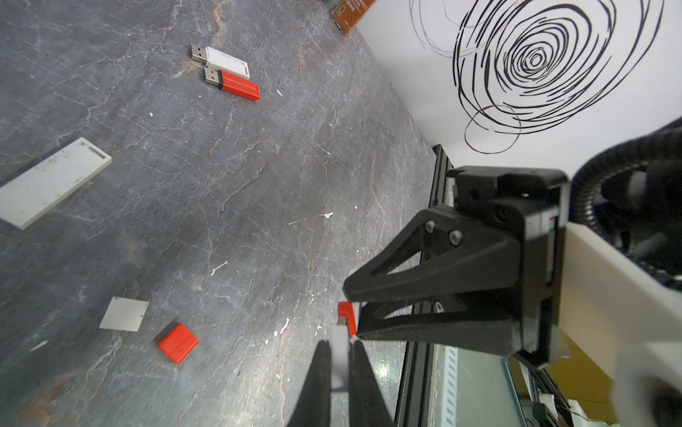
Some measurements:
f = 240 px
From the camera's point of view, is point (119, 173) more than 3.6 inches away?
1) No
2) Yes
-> 2
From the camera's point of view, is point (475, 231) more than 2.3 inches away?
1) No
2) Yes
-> 2
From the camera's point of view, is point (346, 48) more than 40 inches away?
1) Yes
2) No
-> 2
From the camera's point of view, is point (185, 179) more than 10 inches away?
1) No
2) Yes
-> 1
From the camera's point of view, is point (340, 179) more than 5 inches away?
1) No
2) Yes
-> 2
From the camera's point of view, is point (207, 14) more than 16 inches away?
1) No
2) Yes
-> 1
